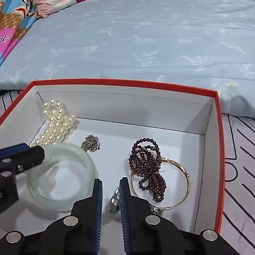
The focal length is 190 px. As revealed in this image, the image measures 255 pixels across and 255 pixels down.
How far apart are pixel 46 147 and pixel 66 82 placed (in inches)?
3.24

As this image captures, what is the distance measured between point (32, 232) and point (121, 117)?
0.168 metres

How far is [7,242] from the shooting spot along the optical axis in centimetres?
5.4

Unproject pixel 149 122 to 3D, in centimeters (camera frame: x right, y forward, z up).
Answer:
(2.6, 22.2, 0.6)

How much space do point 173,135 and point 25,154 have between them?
16.0cm

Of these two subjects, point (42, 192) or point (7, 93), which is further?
point (7, 93)

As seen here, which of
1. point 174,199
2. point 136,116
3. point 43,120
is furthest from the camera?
point 43,120

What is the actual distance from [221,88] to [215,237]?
7.44 inches

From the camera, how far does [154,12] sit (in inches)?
17.81

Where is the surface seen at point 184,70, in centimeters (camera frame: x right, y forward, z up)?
(7.9, 24.1, 7.9)

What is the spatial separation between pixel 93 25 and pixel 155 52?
0.743ft

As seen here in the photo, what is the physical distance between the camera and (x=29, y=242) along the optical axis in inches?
2.38

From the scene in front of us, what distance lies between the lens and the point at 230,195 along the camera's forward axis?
0.512ft

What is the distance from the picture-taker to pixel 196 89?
170mm

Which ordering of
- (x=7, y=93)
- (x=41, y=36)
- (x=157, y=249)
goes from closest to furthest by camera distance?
(x=157, y=249)
(x=7, y=93)
(x=41, y=36)

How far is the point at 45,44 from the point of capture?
0.382m

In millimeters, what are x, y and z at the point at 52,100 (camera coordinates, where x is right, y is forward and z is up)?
(-99, 234, 37)

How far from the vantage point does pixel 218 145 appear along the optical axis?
0.432 ft

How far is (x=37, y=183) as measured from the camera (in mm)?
190

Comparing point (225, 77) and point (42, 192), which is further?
point (225, 77)

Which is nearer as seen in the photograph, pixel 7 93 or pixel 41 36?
pixel 7 93

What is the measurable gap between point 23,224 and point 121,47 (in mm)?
307

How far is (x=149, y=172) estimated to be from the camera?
0.177 meters
